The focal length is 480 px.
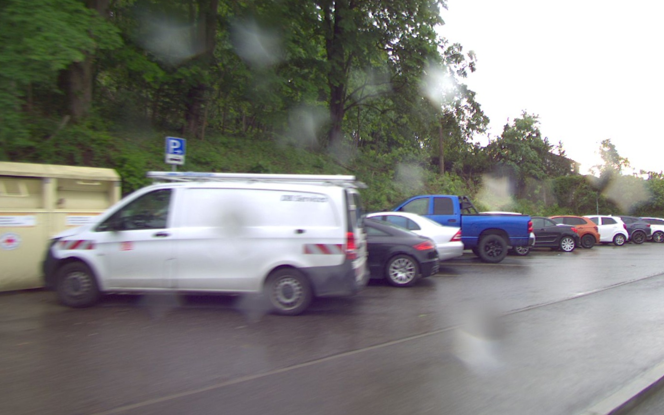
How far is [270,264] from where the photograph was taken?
22.1 ft

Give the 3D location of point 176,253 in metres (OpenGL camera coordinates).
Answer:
(-2.22, -0.64, -7.00)

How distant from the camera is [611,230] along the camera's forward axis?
74.7ft

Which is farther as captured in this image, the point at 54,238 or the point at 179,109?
the point at 179,109

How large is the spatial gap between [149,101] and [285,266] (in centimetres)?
1410

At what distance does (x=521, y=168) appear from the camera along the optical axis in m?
36.3

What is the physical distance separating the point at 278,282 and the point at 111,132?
13.2 metres

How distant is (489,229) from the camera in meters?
14.0

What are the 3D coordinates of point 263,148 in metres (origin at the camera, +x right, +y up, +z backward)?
(-3.04, 2.58, -21.76)

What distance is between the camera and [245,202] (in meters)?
6.93

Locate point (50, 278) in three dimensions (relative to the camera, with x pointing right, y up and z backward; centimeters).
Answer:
(-413, -101, -730)

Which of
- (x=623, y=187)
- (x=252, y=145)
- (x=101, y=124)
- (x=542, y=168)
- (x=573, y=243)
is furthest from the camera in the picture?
(x=542, y=168)

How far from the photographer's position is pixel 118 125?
760 inches

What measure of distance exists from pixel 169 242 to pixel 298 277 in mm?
1942

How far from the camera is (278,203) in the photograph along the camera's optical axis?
686 cm

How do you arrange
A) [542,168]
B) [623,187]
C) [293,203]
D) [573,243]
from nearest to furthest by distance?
[293,203], [573,243], [623,187], [542,168]

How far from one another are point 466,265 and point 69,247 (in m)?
9.47

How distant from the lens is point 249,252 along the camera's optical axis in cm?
679

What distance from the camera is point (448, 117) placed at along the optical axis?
38.2 metres

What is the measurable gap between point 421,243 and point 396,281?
0.86m

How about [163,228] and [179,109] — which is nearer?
[163,228]

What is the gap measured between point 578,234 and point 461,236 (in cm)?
980

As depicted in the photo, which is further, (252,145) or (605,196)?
(605,196)
